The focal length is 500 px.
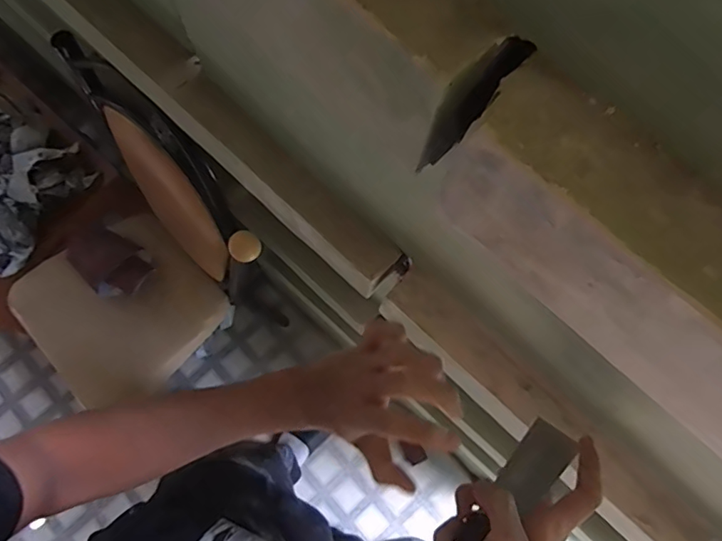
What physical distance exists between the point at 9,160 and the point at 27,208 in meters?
0.117

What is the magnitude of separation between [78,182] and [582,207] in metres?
1.159

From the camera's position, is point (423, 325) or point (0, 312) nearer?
point (423, 325)

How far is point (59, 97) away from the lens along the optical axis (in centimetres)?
158.7

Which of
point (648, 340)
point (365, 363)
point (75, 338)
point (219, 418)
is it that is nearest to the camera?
point (648, 340)

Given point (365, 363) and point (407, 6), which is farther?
point (365, 363)

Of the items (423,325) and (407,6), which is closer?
(407,6)

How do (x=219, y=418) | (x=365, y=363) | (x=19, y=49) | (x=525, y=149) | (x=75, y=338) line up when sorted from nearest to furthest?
(x=525, y=149), (x=365, y=363), (x=219, y=418), (x=75, y=338), (x=19, y=49)

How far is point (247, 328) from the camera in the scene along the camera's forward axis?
58.04 inches

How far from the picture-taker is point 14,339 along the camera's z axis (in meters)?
1.397

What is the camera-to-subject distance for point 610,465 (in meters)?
0.417

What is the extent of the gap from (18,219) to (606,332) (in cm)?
114.2

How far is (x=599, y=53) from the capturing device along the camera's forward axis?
18.1cm

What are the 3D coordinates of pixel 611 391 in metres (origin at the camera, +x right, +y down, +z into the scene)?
(0.170, 0.083, 0.344)

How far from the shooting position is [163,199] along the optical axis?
0.939m

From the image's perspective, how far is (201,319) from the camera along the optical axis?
105.7cm

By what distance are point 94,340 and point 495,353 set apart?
34.00 inches

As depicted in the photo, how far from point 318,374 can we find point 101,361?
0.778 meters

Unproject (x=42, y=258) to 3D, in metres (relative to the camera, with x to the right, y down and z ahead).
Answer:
(-0.699, -0.026, 1.090)

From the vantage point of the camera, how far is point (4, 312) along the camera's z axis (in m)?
1.039

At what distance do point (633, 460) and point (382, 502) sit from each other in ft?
3.718

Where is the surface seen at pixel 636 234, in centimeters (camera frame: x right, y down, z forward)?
(8.9, -1.1, 16.5)

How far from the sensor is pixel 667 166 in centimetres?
17.0
